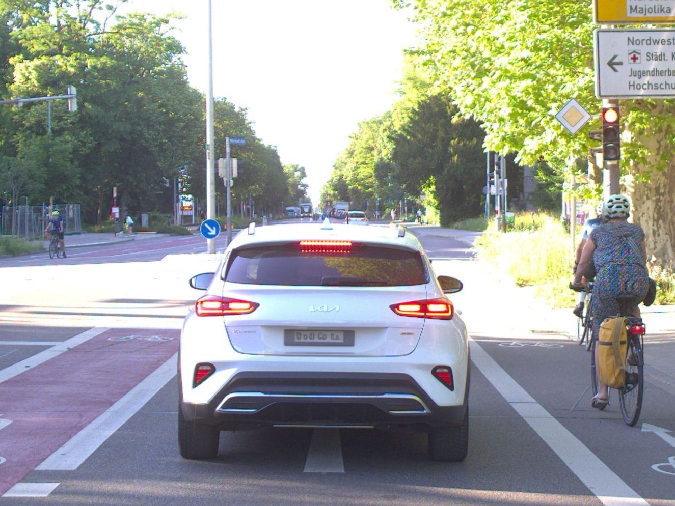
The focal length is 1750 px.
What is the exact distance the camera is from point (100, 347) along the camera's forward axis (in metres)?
19.8

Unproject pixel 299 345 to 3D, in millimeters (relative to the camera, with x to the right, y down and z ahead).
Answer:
(-222, 540, 10256)

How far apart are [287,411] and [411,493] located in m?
0.93

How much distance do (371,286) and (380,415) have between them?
76cm

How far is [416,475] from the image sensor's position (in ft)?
34.7

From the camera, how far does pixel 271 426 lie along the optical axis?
1033cm

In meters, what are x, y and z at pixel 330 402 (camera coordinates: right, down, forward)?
(-0.04, 0.87, 10.20)

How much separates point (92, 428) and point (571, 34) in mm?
16732

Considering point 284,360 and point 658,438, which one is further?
point 658,438

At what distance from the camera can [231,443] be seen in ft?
36.8

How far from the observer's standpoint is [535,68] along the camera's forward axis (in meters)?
28.7

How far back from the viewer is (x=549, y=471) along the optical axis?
10734 millimetres

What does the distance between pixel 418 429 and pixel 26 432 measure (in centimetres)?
314

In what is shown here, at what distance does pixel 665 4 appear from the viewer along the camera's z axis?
26216 mm

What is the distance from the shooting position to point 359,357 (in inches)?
405

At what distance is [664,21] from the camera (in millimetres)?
26223

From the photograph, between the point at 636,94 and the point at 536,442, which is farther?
the point at 636,94

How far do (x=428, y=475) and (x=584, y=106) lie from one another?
1664 cm

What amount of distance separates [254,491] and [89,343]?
429 inches

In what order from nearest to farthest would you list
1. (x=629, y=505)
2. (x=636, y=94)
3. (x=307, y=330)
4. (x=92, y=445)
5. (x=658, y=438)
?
1. (x=629, y=505)
2. (x=307, y=330)
3. (x=92, y=445)
4. (x=658, y=438)
5. (x=636, y=94)

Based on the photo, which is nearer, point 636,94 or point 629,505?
point 629,505

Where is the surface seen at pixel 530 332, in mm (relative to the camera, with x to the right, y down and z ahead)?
(2634, 1074, 23810)

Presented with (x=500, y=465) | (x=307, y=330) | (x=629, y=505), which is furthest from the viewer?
(x=500, y=465)
